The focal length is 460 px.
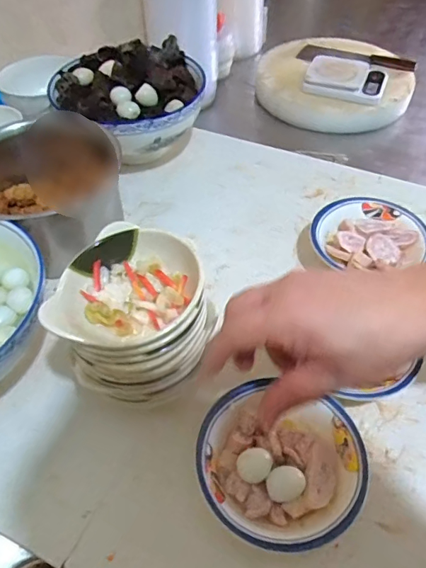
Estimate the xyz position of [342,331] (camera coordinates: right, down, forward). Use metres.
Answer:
(0.077, 0.028, 0.270)

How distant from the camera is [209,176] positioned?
2.062ft

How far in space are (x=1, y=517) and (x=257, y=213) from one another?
41.6cm

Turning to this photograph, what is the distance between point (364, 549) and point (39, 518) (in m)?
0.249

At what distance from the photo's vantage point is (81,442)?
0.391m

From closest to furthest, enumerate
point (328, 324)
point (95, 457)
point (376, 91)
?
1. point (328, 324)
2. point (95, 457)
3. point (376, 91)

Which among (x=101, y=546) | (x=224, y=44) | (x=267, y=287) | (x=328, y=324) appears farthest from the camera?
(x=224, y=44)

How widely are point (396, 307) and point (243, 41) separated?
1304 millimetres

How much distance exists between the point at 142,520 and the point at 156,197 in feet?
1.251

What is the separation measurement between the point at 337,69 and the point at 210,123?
0.362 m

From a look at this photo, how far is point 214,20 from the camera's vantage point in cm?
111.0

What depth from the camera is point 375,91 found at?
1.124 m

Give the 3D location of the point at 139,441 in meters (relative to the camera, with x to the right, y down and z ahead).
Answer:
(-0.064, 0.135, 0.392)

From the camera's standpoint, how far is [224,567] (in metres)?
0.336

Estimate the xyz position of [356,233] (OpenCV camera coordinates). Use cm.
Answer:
(16.0, -5.6, 50.8)

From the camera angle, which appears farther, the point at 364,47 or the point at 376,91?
the point at 364,47

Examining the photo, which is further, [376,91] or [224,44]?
[224,44]

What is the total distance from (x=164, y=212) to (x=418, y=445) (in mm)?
377

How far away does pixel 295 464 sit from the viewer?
0.350 m

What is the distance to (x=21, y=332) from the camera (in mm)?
358

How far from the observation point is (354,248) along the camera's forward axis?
498 millimetres

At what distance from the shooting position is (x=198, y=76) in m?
0.633
